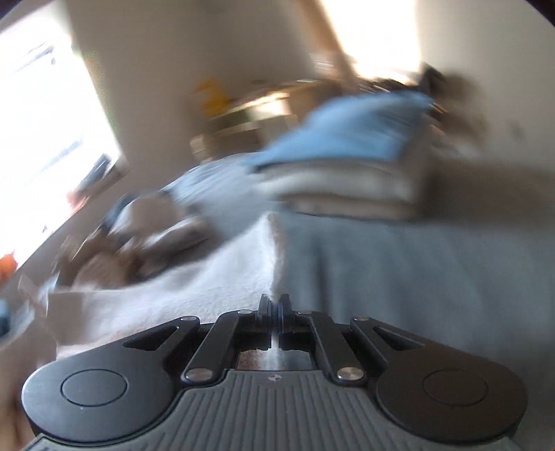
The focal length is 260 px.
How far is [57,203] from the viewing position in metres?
1.568

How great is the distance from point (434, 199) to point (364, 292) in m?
0.203

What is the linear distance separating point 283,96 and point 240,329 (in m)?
1.391

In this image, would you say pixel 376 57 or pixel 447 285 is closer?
pixel 447 285

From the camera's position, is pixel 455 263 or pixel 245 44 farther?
pixel 245 44

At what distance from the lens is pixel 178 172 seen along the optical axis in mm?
1780

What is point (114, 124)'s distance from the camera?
1.450 meters

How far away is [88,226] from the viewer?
1.447 m

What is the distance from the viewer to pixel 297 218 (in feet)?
1.453

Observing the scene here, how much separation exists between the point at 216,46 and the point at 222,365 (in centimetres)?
234.7

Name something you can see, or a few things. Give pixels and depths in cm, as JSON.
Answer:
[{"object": "grey bed sheet", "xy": [416, 277], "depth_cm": 25.4}]

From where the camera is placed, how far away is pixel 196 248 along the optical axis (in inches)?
19.51

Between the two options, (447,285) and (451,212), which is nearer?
(447,285)

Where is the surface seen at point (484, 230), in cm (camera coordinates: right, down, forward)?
(26.7, -1.2, 25.4)

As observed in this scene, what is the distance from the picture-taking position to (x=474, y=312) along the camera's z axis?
0.187 m

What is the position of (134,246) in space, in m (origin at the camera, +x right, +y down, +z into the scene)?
(-0.299, 0.013, 0.490)

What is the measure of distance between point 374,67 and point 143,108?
61.60 inches

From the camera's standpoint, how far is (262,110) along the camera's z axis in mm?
1408
